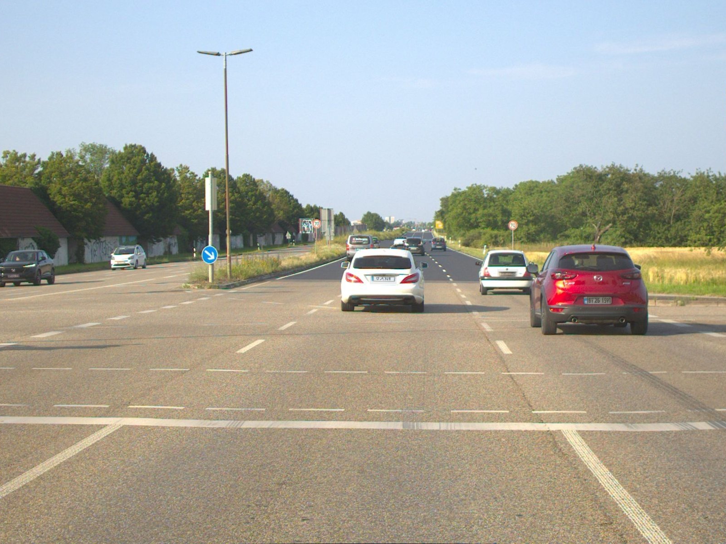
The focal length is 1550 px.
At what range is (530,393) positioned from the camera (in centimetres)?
1687

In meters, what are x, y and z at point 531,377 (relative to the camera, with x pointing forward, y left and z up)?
(18.93, -2.05, -1.28)

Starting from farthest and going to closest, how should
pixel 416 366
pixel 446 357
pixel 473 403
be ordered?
pixel 446 357 > pixel 416 366 > pixel 473 403

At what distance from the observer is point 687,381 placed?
1825 centimetres

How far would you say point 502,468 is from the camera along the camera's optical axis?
1111cm

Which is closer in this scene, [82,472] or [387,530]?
[387,530]

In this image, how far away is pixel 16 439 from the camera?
1243cm

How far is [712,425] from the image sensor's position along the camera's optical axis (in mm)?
13789

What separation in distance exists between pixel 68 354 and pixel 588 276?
335 inches

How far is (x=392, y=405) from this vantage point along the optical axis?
15.5 meters

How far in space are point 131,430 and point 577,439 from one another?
374 centimetres

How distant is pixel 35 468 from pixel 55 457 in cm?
49

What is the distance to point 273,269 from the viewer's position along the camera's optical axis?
6487 centimetres

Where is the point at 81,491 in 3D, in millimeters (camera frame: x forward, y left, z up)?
(9926, 1796, -1393)

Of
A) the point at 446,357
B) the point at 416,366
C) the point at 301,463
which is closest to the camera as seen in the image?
the point at 301,463

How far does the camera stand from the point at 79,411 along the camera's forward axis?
14512 mm

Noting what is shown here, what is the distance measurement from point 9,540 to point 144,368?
11.4 m

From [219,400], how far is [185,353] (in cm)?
675

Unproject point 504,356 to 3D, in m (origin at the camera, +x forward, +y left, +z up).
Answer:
(22.46, -2.04, -1.21)

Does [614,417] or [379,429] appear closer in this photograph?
[379,429]

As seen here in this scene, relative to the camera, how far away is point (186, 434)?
13.0 metres

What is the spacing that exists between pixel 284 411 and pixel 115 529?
6.32m

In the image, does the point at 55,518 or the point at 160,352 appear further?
the point at 160,352
